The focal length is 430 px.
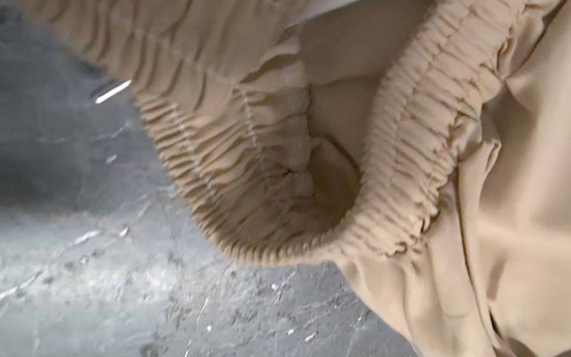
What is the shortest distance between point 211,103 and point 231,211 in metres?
0.037

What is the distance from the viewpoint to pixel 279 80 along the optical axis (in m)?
0.125

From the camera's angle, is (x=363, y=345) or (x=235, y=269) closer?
(x=235, y=269)

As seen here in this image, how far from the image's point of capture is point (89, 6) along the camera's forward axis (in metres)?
0.083

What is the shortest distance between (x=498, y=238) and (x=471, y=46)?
63 millimetres

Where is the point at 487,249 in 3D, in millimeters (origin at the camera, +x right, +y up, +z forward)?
(71, -23, 141)

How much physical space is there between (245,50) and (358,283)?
8.6 cm

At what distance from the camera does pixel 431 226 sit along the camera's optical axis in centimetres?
12.6

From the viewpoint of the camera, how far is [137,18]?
87mm

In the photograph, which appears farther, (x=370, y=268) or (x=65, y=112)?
(x=370, y=268)

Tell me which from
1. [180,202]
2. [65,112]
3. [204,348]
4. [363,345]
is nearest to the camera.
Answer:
[65,112]

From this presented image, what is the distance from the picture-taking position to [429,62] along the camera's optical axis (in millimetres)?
109

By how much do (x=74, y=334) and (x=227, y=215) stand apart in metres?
0.060

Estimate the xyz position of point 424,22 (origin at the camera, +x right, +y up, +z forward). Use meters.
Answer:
(0.035, 0.036, 0.106)

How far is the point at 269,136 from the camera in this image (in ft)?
0.438

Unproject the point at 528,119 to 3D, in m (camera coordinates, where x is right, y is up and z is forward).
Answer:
(0.074, 0.017, 0.124)

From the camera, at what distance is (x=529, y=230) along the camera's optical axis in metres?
0.134

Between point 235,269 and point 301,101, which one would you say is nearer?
point 301,101

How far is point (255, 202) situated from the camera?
0.131m

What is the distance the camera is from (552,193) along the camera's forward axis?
130 millimetres

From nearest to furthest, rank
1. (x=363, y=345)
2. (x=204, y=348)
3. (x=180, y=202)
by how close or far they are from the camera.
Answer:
(x=180, y=202)
(x=204, y=348)
(x=363, y=345)

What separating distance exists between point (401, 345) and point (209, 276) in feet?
0.408
